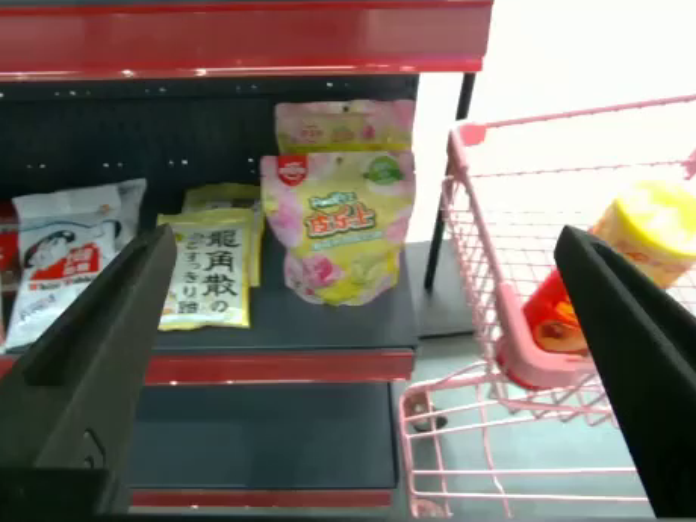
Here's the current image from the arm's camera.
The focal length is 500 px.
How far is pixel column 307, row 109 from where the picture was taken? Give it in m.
Approx. 0.586 m.
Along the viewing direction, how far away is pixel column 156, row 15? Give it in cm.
Approx. 27.7 cm.
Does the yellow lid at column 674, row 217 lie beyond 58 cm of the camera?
No.
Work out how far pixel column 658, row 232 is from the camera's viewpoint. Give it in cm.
Approx. 31.3 cm.
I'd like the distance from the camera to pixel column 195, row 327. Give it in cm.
Approx. 60.4 cm.
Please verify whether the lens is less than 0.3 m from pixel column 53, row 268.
No.
